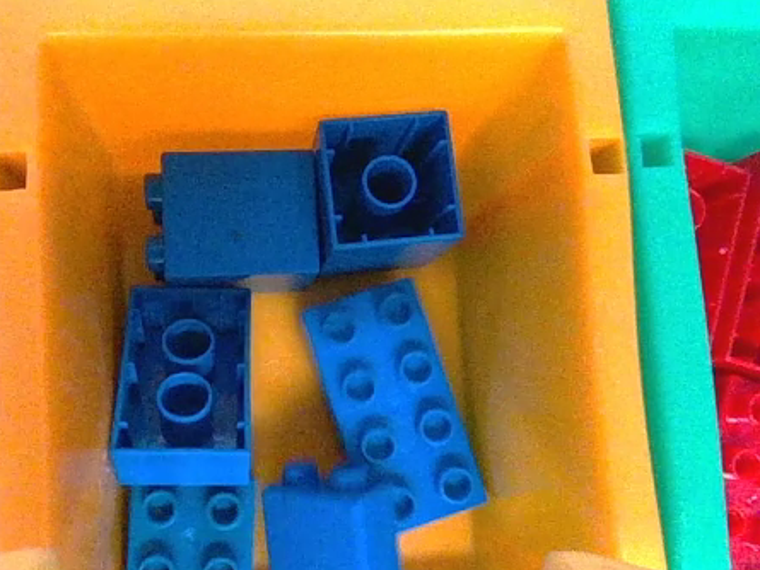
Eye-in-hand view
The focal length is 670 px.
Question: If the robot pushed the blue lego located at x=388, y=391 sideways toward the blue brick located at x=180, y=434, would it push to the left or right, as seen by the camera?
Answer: left

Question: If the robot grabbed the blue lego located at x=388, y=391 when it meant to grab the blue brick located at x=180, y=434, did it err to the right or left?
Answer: right

